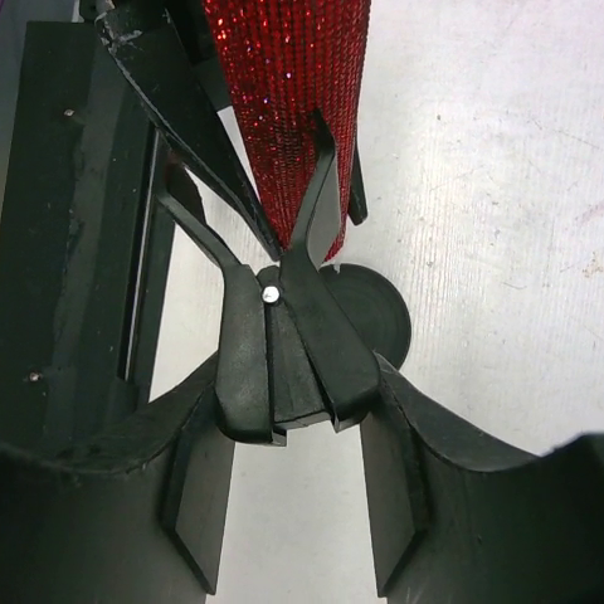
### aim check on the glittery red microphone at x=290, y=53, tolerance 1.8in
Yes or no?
No.

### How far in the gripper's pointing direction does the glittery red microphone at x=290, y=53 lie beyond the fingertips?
Roughly 3.3cm ahead of the tips.

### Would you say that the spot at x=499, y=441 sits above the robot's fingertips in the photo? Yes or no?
No.

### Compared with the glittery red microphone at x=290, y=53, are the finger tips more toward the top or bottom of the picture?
The finger tips are closer to the bottom edge than the glittery red microphone at x=290, y=53.

